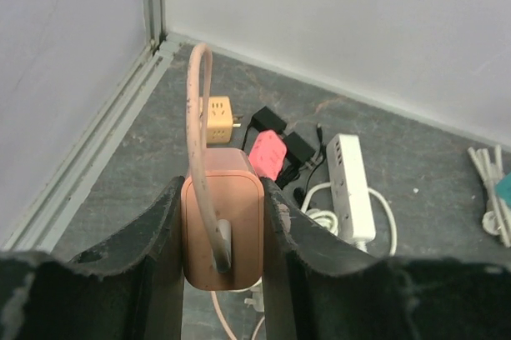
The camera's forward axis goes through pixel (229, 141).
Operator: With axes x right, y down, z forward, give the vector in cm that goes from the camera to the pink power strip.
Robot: (5.7, 1.6, 52.0)
